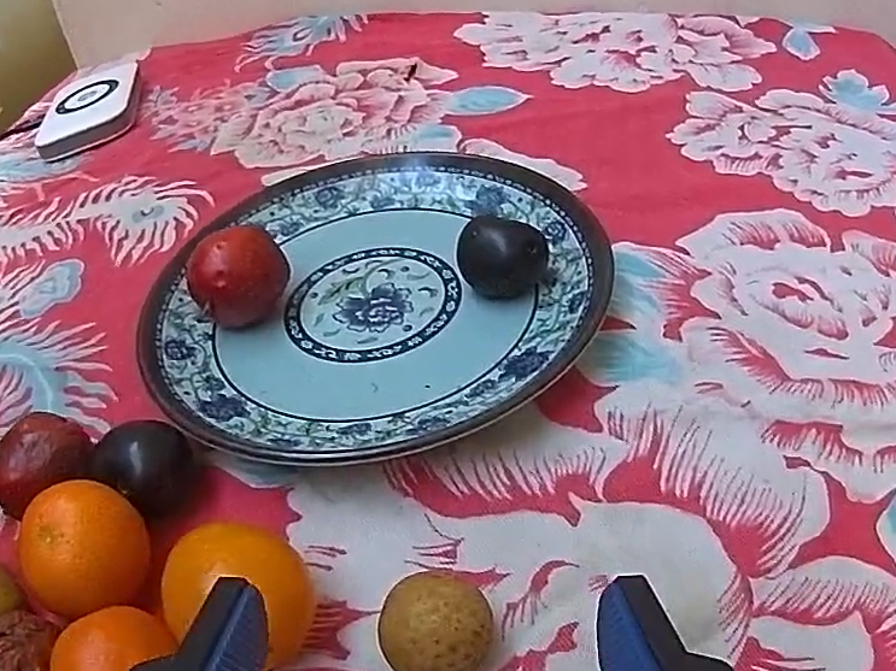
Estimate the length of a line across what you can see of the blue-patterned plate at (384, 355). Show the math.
True span ≈ 14.6 cm
Opposite edges: (138, 355), (612, 260)
Apparent span = √((612 − 138)² + (355 − 260)²) = 483 px
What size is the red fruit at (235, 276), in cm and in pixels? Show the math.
True span ≈ 3.0 cm
Opposite edges: (199, 304), (278, 245)
Apparent span = √((278 − 199)² + (304 − 245)²) = 99 px
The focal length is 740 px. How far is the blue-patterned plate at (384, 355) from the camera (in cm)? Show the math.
Distance from the camera = focal length × true span ÷ apparent span = 740 × 14.6 ÷ 483 = 22.4 cm
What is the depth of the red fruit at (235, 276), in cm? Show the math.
Distance from the camera = focal length × true span ÷ apparent span = 740 × 3.0 ÷ 99 = 22.4 cm
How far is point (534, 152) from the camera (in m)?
0.291
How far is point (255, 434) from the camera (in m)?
0.192
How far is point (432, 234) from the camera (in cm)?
25.3
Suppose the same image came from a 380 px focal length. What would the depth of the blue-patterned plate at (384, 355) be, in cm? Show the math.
Distance from the camera = focal length × true span ÷ apparent span = 380 × 14.6 ÷ 483 = 11.5 cm
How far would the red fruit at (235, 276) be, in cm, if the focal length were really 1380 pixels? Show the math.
Distance from the camera = focal length × true span ÷ apparent span = 1380 × 3.0 ÷ 99 = 41.8 cm
